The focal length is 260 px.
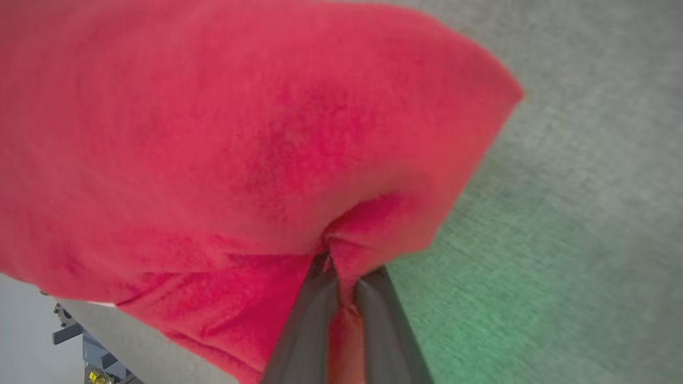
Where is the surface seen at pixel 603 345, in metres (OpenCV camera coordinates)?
(0.090, 0.053, 0.085)

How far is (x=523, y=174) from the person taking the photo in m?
0.085

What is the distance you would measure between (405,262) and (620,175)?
0.074 metres

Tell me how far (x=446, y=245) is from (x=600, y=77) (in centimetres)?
7.2

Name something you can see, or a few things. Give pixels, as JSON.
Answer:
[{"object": "garment", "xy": [255, 133]}]

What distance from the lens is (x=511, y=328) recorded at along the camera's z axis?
9.1cm

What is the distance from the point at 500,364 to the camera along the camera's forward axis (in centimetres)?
9.4

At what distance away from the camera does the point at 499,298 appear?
9.1 cm

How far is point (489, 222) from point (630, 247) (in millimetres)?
45

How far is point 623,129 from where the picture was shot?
0.257 feet

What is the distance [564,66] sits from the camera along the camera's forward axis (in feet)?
0.264

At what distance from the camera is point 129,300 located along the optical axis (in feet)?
0.466

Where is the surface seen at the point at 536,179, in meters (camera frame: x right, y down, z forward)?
(0.064, -0.004, 0.085)

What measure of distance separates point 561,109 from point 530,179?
0.024 metres

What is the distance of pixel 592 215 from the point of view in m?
0.082
